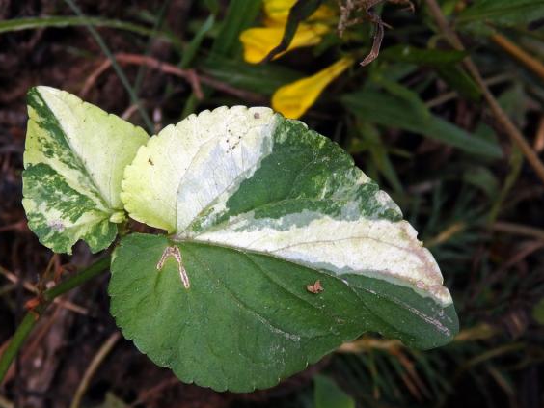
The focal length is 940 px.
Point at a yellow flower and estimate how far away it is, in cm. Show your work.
Position in the image: (273, 38)
Opposite edges: (243, 46), (328, 30)
Size in the image = √((328 − 243)² + (46 − 30)²) = 86 px
Physical size ≈ 1.8 cm
Distance = focal length × physical size / size in the image = 940 × 1.8 / 86 = 19.7 cm
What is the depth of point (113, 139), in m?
0.15
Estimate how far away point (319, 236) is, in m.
0.15
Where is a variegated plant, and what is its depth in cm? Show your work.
Position in the image: (231, 237)
Opposite edges: (27, 156), (455, 326)
Size in the image = √((455 − 27)² + (326 − 156)²) = 461 px
Physical size ≈ 7.2 cm
Distance = focal length × physical size / size in the image = 940 × 7.2 / 461 = 14.7 cm
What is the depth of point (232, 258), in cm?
14.8
